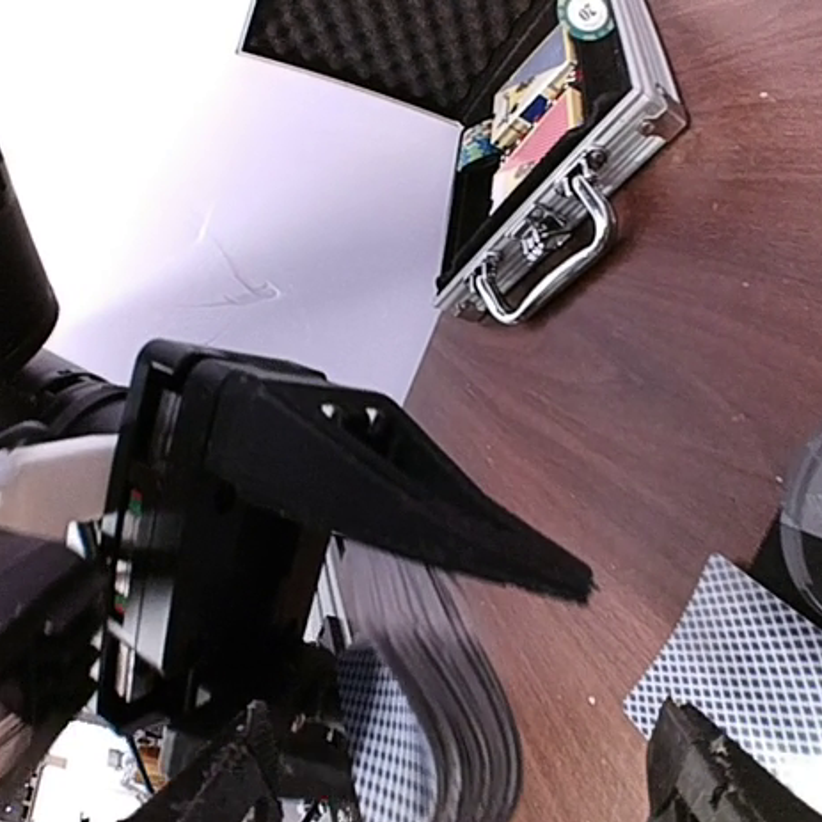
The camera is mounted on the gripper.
Input: Does reaching the blue diamond-backed card seen at (817, 718) mean moving the hand left or right?
Output: right
Input: State the up/down offset of the blue diamond-backed card seen at (817, 718) from the gripper's pointing line in the gripper frame. Answer in m. Digits only. Use signs: + is up.
Output: -0.031
Input: what's the forward distance to the blue diamond-backed card seen at (817, 718) from the fingertips along the tool axis
Answer in m. Digits only.
Output: 0.019
